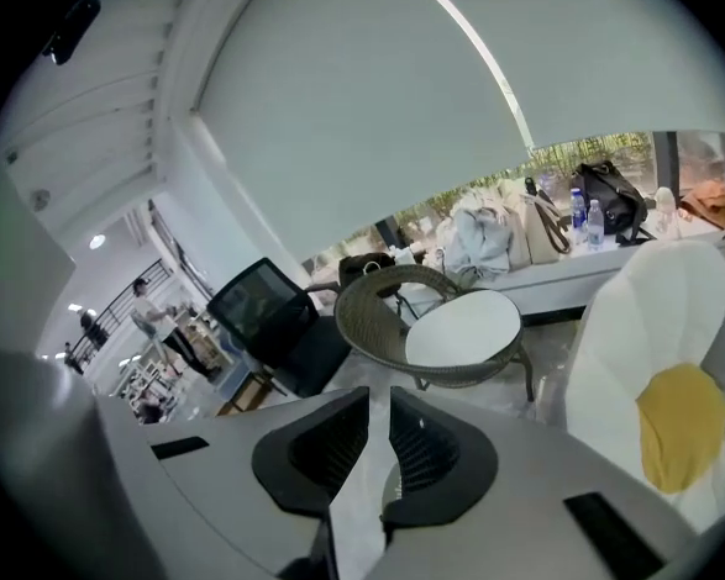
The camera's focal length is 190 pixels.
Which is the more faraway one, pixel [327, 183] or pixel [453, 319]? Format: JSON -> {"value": "pixel [327, 183]"}
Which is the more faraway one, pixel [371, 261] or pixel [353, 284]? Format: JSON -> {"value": "pixel [371, 261]"}
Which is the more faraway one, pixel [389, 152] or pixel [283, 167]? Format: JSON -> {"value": "pixel [283, 167]"}
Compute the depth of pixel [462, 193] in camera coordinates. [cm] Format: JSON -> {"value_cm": 104.1}
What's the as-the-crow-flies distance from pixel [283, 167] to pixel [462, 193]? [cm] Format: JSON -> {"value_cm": 115.7}
